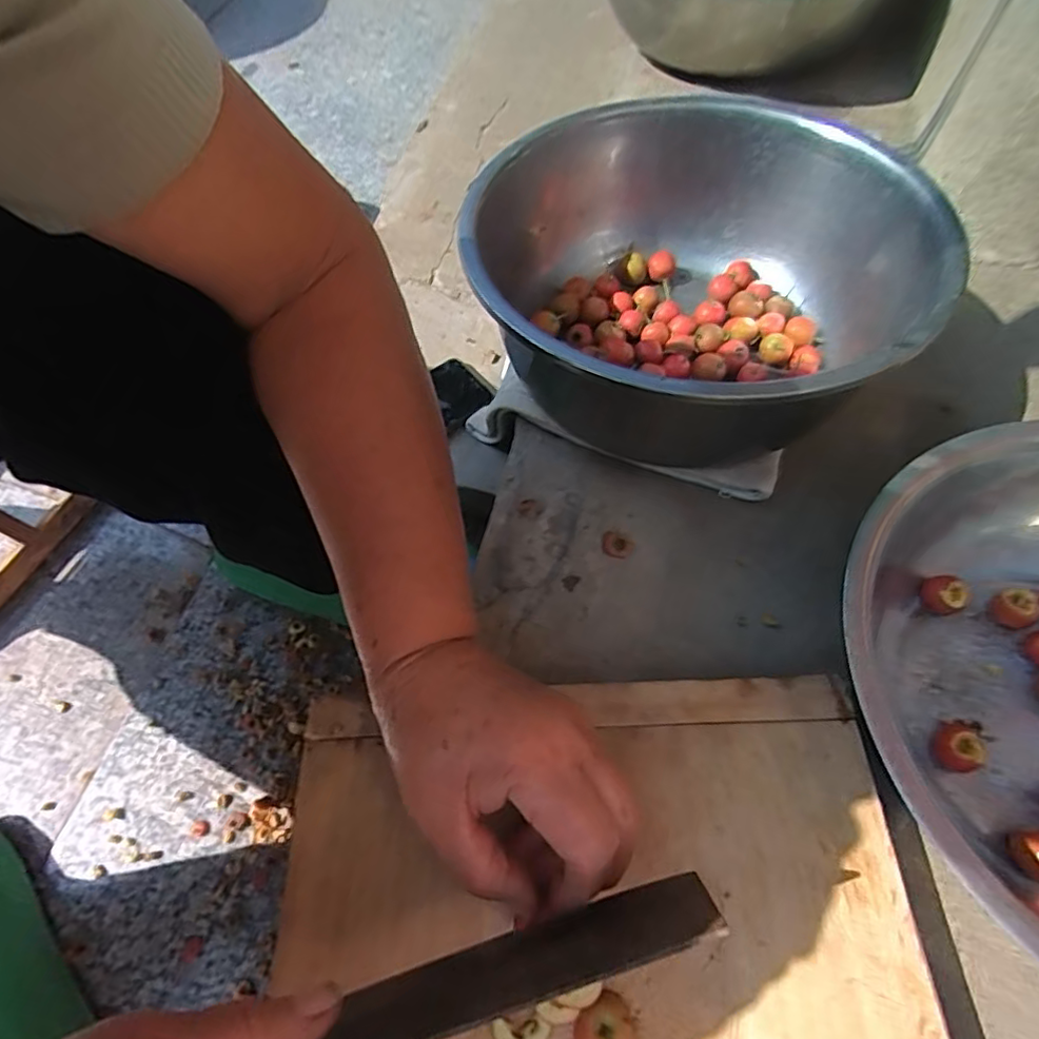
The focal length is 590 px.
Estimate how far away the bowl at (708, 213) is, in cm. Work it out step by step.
Opposite edges: (462, 267), (970, 267)
Physical span ≈ 35.4 cm
Span in the image = 970 - 462 = 508 px
Distance = focal length × physical span / span in the image = 590 × 35.4 / 508 = 41.1 cm
